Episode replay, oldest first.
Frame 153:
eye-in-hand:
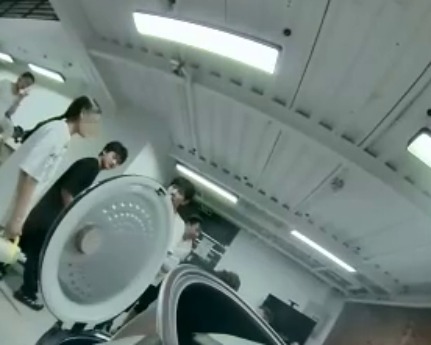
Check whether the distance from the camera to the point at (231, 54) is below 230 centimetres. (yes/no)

Yes

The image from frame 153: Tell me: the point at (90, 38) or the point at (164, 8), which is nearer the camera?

The point at (164, 8)

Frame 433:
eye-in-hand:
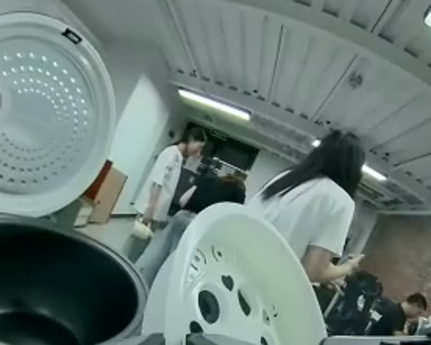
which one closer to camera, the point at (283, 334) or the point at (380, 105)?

The point at (283, 334)

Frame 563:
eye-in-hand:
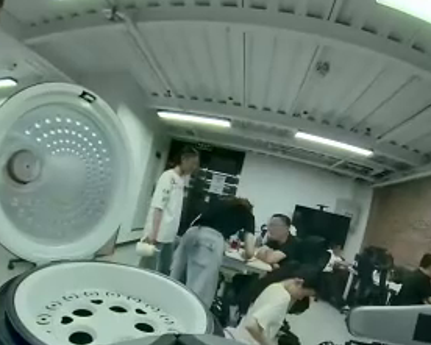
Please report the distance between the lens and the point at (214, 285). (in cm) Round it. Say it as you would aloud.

One hundred forty-four centimetres

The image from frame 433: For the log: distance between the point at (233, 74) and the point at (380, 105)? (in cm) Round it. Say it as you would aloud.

One hundred ninety centimetres

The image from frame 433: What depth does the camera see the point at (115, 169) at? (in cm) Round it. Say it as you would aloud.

Three hundred six centimetres

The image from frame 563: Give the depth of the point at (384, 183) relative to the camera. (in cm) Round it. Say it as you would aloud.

Four hundred thirty-nine centimetres

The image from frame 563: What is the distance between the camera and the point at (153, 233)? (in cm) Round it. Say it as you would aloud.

One hundred eighty-six centimetres

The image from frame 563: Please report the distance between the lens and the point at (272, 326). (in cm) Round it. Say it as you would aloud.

One hundred nineteen centimetres

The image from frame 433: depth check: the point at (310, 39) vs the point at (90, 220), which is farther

The point at (90, 220)

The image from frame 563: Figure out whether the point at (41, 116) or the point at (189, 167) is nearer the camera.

The point at (41, 116)

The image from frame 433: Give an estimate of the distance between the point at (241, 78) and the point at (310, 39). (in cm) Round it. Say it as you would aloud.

One hundred thirty-seven centimetres

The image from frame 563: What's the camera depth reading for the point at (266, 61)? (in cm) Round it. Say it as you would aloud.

Two hundred sixty-seven centimetres

